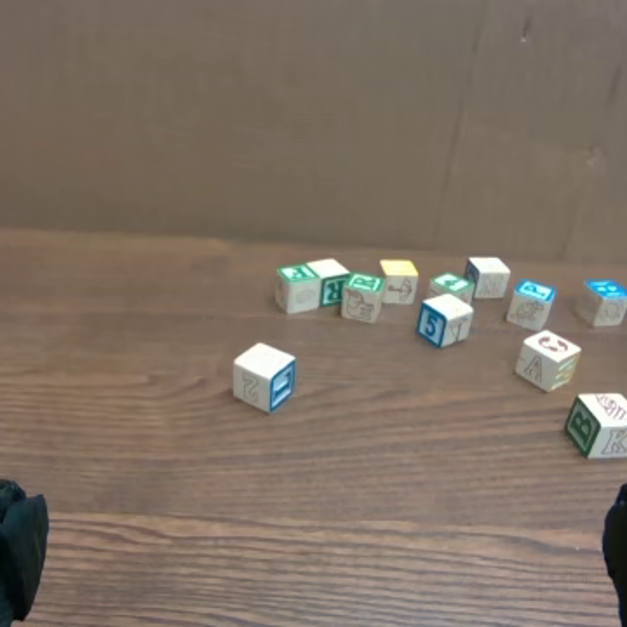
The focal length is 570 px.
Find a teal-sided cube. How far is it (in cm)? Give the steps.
Position in the image: (331, 272)
Edge pixels: (326, 261), (339, 304)
Span in pixels = sqrt((339 - 326)^2 + (304 - 261)^2) = 45 px
Actual span ≈ 4.0 cm
Depth = focal length * actual span / span in pixels = 570 * 4.0 / 45 = 50.7 cm
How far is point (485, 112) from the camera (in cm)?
56.0
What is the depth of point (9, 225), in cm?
63.1
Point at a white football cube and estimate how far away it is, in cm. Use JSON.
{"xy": [486, 270], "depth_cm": 51.9}
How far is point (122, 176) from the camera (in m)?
0.601
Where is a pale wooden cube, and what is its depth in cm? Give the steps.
Position in the image: (606, 425)
Edge pixels: (605, 394), (605, 458)
Span in pixels = 458 - 394 = 64 px
Actual span ≈ 4.0 cm
Depth = focal length * actual span / span in pixels = 570 * 4.0 / 64 = 35.6 cm
